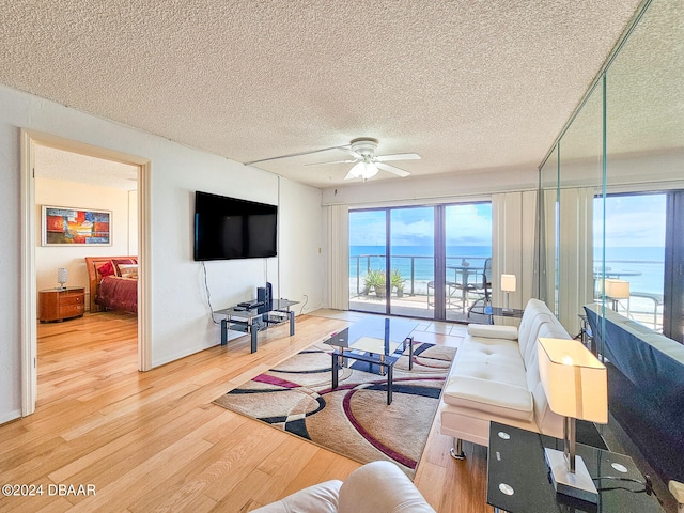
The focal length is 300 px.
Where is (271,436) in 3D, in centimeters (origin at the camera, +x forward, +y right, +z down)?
(202, -48, 123)

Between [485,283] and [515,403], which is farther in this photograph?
[485,283]

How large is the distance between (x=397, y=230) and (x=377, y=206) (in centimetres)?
56

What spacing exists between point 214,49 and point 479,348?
3002mm

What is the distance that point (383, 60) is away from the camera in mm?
1808

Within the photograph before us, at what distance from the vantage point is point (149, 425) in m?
2.11

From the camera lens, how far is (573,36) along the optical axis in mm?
1606

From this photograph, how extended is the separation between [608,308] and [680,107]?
44.6 inches

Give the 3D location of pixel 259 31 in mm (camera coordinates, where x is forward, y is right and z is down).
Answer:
(1561, -436, -1185)

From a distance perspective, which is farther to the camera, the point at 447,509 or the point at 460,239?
the point at 460,239

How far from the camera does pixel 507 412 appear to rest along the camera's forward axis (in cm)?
161

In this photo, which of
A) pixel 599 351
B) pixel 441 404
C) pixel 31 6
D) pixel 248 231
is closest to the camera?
pixel 31 6

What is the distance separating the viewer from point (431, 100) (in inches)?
91.4

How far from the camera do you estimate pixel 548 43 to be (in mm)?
1655

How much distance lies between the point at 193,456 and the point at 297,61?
2.50m

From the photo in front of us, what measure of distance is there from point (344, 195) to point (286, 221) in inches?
52.1

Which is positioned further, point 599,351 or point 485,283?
point 485,283

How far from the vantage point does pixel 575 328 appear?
8.29 feet

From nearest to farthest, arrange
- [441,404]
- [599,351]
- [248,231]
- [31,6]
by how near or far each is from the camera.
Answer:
1. [31,6]
2. [599,351]
3. [441,404]
4. [248,231]

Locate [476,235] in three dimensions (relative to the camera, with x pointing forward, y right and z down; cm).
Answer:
(479, 217, -34)

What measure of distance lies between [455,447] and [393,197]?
4.06 metres

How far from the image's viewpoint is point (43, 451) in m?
1.83

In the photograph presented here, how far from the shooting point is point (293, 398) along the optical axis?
8.22ft
